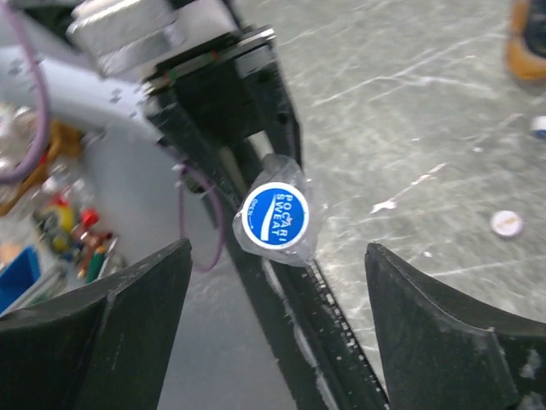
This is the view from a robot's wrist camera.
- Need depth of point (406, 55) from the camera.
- ~513 millimetres
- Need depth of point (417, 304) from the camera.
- ~85 millimetres
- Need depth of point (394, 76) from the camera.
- ~516 millimetres
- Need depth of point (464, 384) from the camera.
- ~62 millimetres
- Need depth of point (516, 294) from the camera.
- ~394 millimetres
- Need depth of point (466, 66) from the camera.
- ~468 millimetres
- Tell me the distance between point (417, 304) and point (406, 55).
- ~512 millimetres
